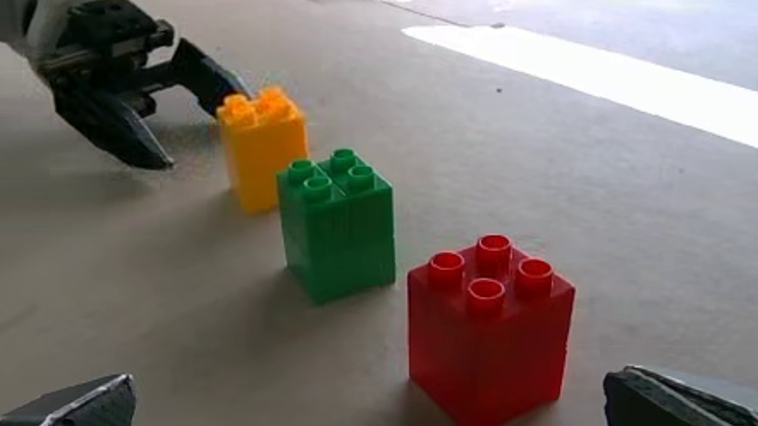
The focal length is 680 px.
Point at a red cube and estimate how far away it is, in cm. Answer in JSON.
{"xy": [489, 337], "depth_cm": 16.3}
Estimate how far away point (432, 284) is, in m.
0.176
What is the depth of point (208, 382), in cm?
21.1
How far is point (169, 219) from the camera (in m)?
0.296
